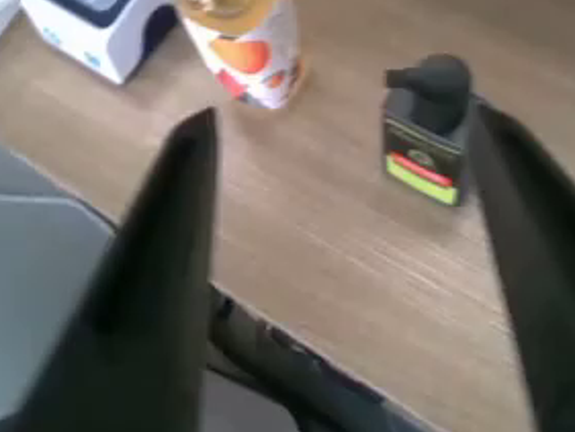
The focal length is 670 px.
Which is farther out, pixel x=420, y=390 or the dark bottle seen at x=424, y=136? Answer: The farther one is pixel x=420, y=390.
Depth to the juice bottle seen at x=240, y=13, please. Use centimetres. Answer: Roughly 38.5 centimetres.
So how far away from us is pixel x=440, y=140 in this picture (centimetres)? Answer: It's about 37.1 centimetres away.
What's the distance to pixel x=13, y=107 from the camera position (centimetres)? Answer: Looks like 56.3 centimetres.
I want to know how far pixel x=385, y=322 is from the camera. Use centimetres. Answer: That's 45.9 centimetres.
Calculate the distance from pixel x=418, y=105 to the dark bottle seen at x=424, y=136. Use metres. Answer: ~0.018 metres
